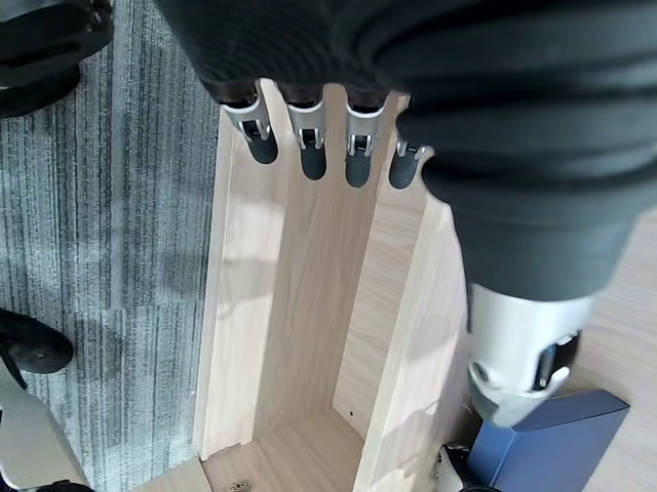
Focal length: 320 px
Prompt: Depth to the spot at (570, 352), please. Give it in centimetres. Number only.
Response: 7.2

Prompt: I'm trying to figure out if the spot at (48, 253) or the spot at (106, 387) is closer to the camera. Which?
Response: spot at (48, 253)

Prompt: Out of the spot at (118, 470) and the spot at (69, 134), which one is the farther away?
Response: spot at (118, 470)

